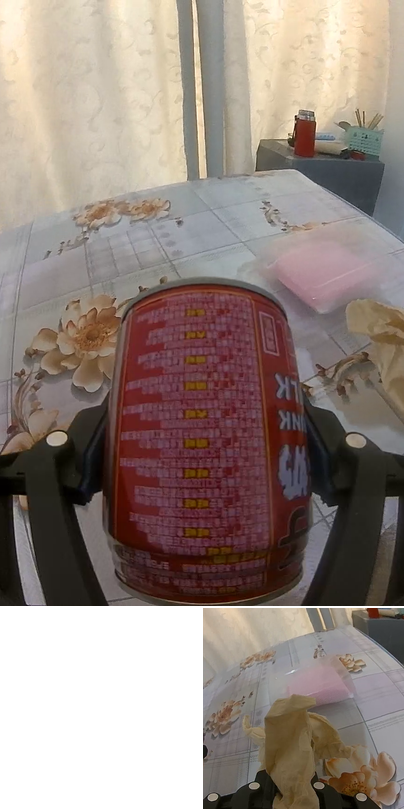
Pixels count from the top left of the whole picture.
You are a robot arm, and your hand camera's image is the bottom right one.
Which one is deeper in the image, point <379, 779> or the crumpled tan paper at pixel <293, 749>?
A) the crumpled tan paper at pixel <293, 749> B) point <379, 779>
Answer: B
Where along the depth axis is point <390, 783>, counting from the camera?
A) 10.3 inches B) 4.9 inches
Answer: B
Point <313, 661> — depth?
A) 13.2 inches B) 6.3 inches
Answer: A
Need depth of point <382, 801> from the camera.
A) 9.8 inches B) 4.5 inches
Answer: B
Along the viewing direction, how far away is point <301, 790>?
A) 2.7 inches B) 1.3 inches C) 5.4 inches D) 0.6 inches
Answer: A
is point <361, 634> further away than 30 inches from cam
A) No B) Yes
Answer: A
